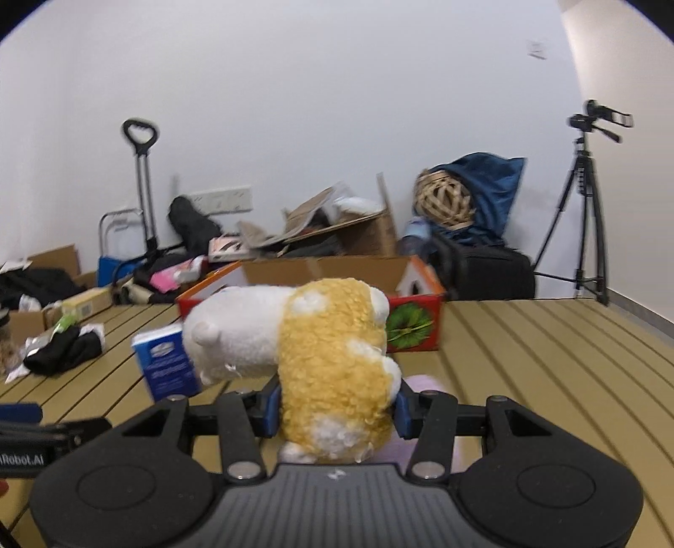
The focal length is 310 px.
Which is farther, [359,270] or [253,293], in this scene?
[359,270]

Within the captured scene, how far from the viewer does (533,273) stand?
0.72 m

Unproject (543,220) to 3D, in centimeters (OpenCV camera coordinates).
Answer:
(82.3, -34.0, 103.5)

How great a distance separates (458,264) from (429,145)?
2.187ft

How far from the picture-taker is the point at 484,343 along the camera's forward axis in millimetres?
377

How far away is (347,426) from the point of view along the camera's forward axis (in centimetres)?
10.2

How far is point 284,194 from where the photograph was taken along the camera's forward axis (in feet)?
3.48

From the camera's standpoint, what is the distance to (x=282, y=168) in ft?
3.37

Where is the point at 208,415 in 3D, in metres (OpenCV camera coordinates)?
(-0.041, 0.035, 0.088)

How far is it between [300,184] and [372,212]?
1.443 ft

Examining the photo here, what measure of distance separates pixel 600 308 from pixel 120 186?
1658 millimetres

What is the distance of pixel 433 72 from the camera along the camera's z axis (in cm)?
87.9

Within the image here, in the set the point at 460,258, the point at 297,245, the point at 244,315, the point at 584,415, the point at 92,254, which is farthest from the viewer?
the point at 92,254

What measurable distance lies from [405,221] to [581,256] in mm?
638

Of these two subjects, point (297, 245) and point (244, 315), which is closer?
point (244, 315)

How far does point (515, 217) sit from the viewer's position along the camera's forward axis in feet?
3.42

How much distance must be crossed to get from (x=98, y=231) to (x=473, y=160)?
153.8 cm

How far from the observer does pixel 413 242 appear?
0.69m

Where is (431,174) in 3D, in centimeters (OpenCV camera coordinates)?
(29.3, -41.3, 90.6)

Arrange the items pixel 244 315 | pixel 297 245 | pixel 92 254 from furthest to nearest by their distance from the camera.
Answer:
pixel 92 254 > pixel 297 245 > pixel 244 315

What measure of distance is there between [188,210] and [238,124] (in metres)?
0.37

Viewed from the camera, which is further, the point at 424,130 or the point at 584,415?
the point at 424,130

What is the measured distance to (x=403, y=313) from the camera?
13.72 inches
